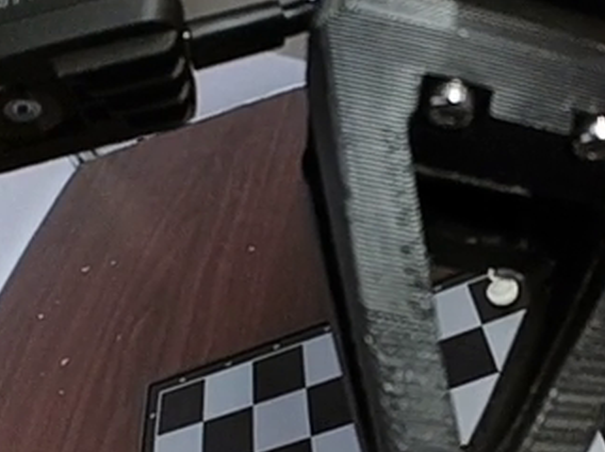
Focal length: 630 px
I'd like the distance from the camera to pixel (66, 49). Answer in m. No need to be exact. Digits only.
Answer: 0.10
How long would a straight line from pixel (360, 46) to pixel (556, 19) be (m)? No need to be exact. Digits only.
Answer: 0.03
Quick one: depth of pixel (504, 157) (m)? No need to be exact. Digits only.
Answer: 0.09
